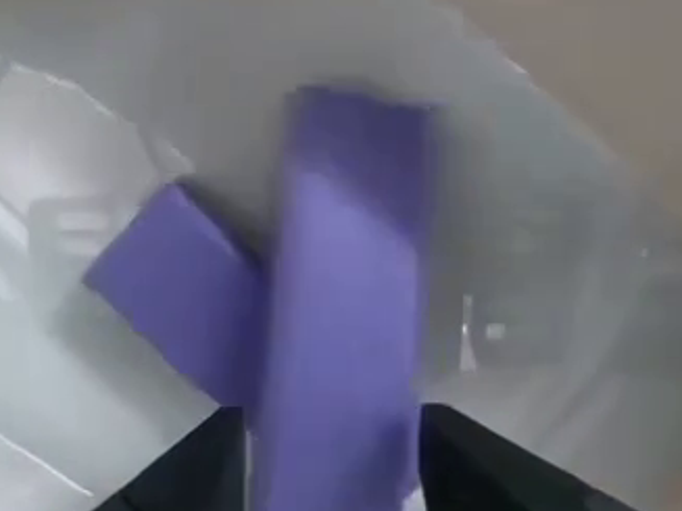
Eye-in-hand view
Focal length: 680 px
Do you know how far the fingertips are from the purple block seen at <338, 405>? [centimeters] 0.4 centimetres
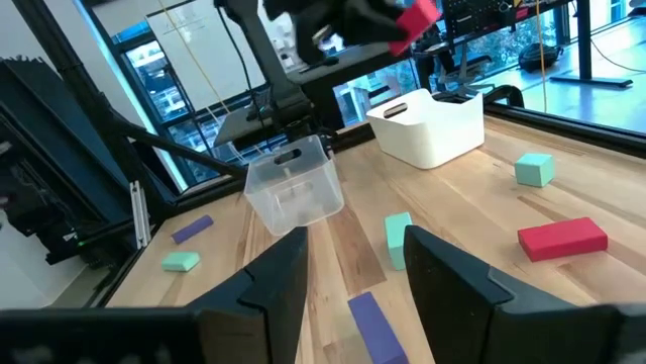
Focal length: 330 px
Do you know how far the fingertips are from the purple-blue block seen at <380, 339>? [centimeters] 18.9 centimetres
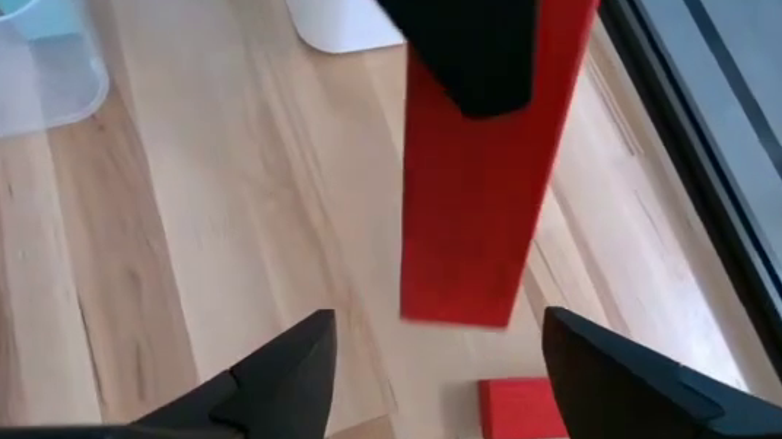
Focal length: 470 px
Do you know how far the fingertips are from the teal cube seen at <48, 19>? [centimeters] 20.6 centimetres
